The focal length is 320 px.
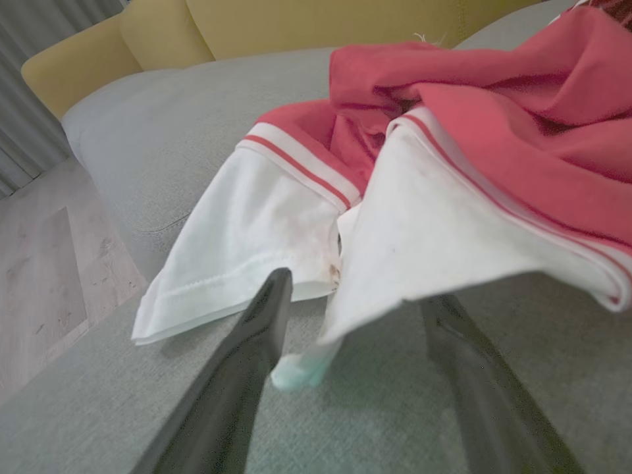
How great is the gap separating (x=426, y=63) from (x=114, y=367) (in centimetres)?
22.1

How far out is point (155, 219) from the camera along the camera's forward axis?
421 millimetres

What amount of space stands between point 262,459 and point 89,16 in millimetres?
3602

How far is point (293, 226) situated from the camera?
0.494 feet

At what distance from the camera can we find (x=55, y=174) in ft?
8.323

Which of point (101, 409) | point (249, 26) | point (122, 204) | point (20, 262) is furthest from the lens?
point (20, 262)

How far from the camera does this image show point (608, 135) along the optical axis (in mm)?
102

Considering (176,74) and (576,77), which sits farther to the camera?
(176,74)

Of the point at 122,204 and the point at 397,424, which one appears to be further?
the point at 122,204

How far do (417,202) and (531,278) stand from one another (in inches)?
2.37

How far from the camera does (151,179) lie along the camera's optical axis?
0.477m

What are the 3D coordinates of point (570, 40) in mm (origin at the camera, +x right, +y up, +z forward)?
(113, 89, 132)

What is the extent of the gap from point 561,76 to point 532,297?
0.343ft

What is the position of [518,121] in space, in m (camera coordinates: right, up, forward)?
(0.075, 0.043, 0.112)

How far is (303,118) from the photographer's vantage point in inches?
6.88

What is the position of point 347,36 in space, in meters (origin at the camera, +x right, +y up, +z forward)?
(0.071, 0.438, 0.713)

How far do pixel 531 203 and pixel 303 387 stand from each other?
100mm

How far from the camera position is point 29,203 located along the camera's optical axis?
2.225 m

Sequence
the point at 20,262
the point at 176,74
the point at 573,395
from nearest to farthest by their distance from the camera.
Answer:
the point at 573,395
the point at 176,74
the point at 20,262

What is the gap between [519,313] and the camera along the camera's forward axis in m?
0.107

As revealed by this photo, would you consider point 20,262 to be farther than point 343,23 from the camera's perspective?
Yes

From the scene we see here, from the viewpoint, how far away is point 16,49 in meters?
2.516

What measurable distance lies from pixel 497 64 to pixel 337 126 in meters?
0.081
